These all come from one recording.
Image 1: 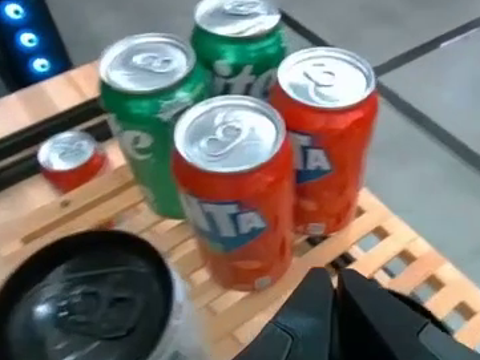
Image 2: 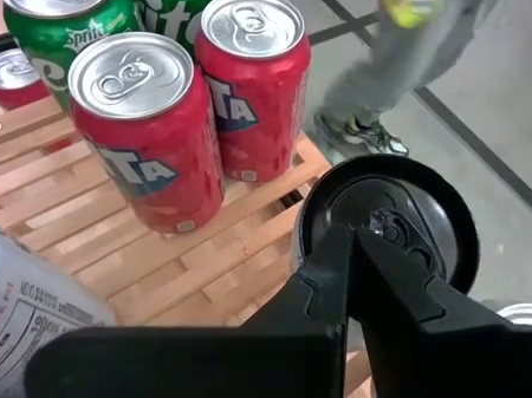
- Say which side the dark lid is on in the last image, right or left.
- right
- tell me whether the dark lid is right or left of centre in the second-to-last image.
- left
